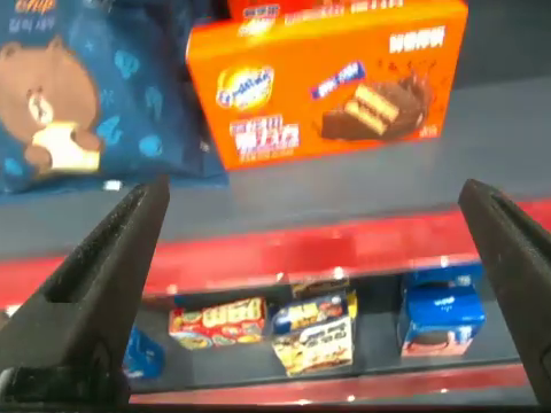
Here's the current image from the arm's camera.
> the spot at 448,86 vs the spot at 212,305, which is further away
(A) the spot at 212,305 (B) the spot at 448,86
A
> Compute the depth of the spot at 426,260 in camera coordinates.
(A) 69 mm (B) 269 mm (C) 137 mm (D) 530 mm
B
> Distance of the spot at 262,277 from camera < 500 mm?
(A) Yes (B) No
A
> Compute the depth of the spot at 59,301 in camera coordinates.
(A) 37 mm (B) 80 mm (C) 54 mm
B
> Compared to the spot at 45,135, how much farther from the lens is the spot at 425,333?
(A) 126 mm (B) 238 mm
B
